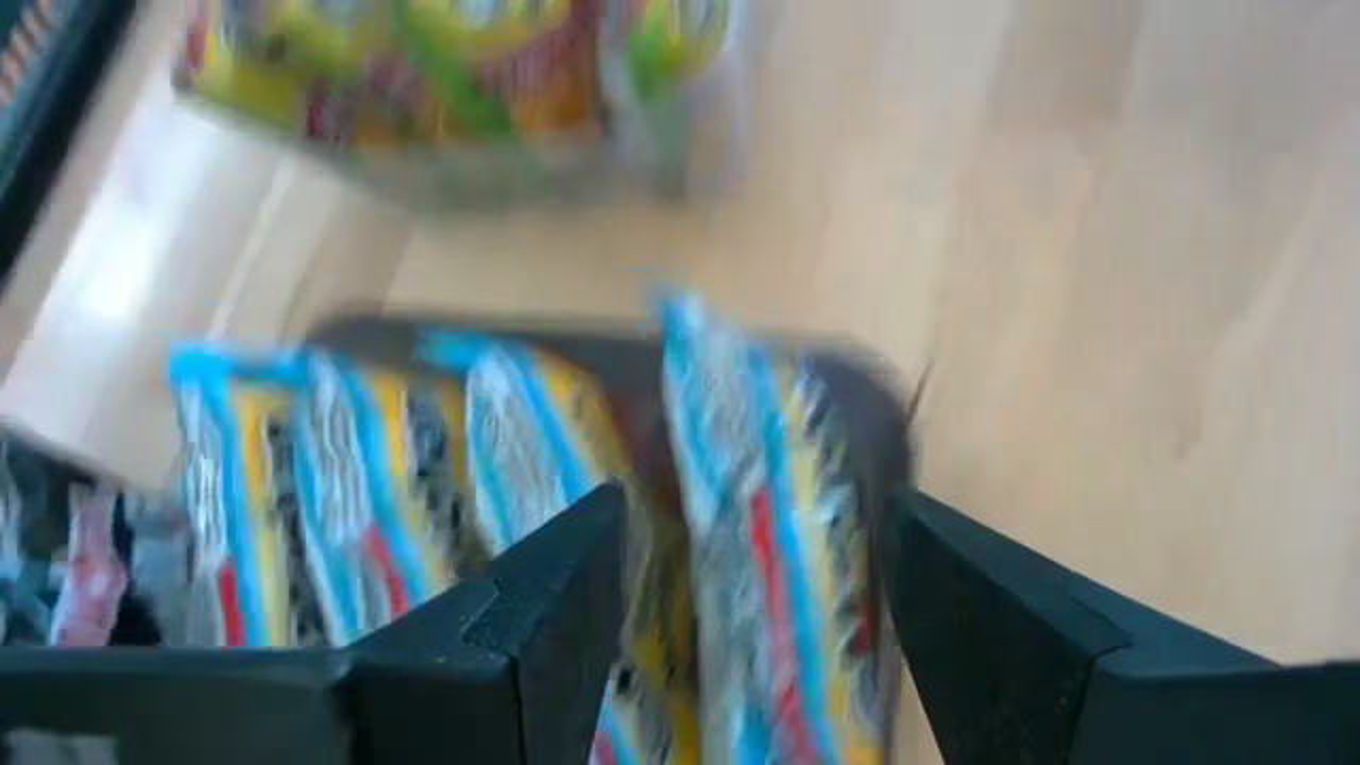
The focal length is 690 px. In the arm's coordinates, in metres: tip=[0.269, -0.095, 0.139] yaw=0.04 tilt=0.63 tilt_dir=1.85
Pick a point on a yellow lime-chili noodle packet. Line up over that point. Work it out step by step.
Yellow lime-chili noodle packet: at (776, 479)
Spot straight below the gripper: (786, 545)
Gap right in the image ≈ 0.001 m
Gap up in the image ≈ 0.012 m
Image right, in the arm's axes = (cos(yaw), sin(yaw)) = (cos(0.04), sin(0.04)) = (0.999, 0.040)
Image up, in the arm's axes = (-sin(yaw), cos(yaw)) = (-0.040, 0.999)
Move = gap right * image right + gap up * image up = 0.001 * (0.999, 0.040) + 0.012 * (-0.040, 0.999) = (0.001, 0.012) m
Target = tip + move = (0.269, -0.095) + (0.001, 0.012) = (0.270, -0.083) m
Length of the move = sqrt(0.001^2 + 0.012^2) = 0.012 m
Lined up before moving (within 0.02 m)? 0.012 < 0.02, so yes
